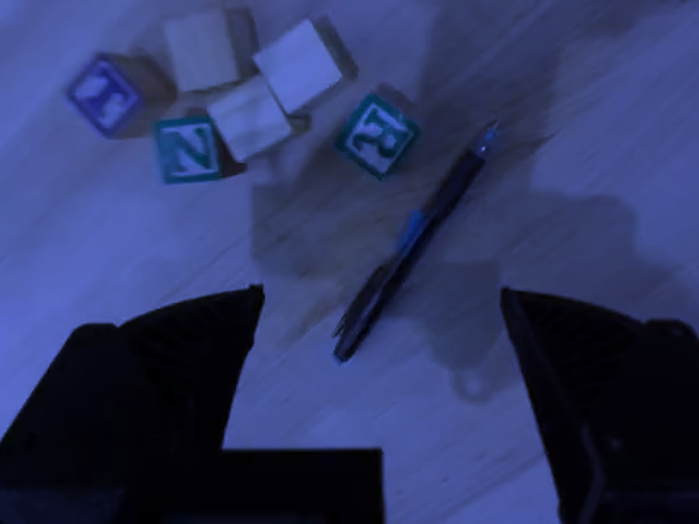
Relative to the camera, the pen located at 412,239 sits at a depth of 26.2 cm.
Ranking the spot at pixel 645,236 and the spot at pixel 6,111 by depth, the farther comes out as the spot at pixel 6,111.
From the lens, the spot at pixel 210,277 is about 29.5 cm away.
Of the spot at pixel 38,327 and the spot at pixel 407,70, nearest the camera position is the spot at pixel 407,70.
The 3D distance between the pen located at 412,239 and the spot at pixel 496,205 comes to 4.4 cm.
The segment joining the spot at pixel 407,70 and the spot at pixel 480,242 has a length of 9.0 cm.
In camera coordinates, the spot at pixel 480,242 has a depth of 26.3 cm.
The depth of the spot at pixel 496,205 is 25.8 cm.
